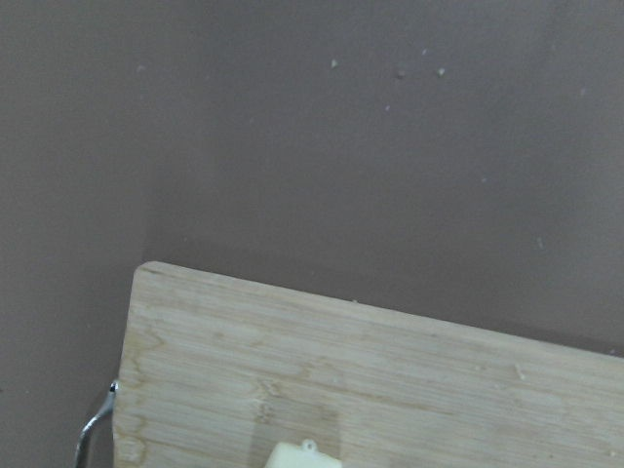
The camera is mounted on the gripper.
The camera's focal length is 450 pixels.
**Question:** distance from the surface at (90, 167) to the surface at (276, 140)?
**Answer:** Roughly 9.6 centimeters.

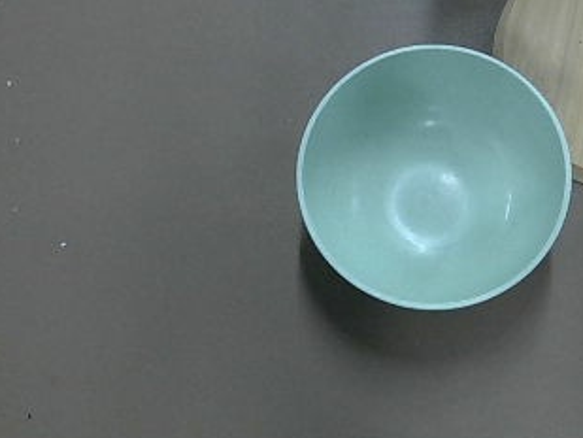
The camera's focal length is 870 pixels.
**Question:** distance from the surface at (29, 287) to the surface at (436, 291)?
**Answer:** Roughly 22.4 centimeters.

